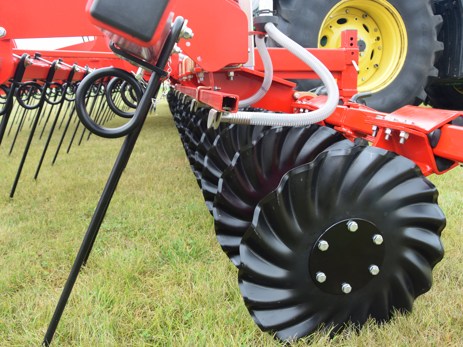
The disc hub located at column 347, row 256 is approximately eighteen centimetres in width.
